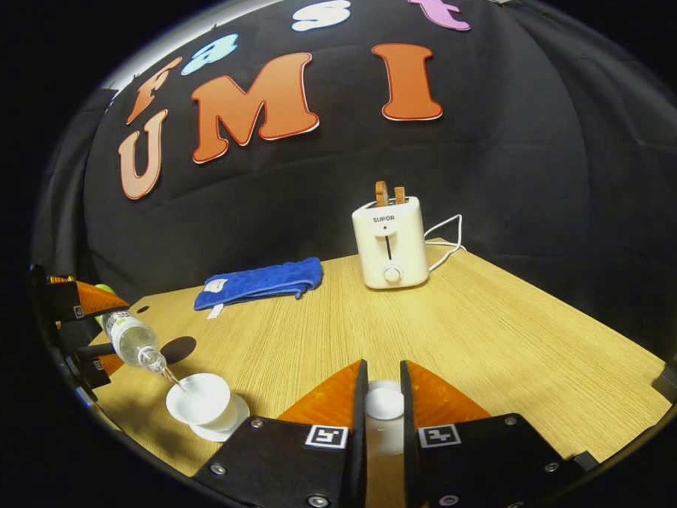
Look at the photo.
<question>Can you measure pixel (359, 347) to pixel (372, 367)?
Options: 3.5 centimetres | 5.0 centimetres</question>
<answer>5.0 centimetres</answer>
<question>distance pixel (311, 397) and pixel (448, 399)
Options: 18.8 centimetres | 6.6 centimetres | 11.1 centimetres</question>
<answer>6.6 centimetres</answer>
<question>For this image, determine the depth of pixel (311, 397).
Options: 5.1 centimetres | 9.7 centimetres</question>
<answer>9.7 centimetres</answer>
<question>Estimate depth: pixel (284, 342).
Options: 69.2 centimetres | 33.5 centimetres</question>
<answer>33.5 centimetres</answer>
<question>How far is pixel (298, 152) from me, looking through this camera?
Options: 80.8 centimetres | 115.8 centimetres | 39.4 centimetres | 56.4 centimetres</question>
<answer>56.4 centimetres</answer>
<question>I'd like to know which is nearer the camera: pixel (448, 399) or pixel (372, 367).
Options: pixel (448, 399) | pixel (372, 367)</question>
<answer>pixel (448, 399)</answer>
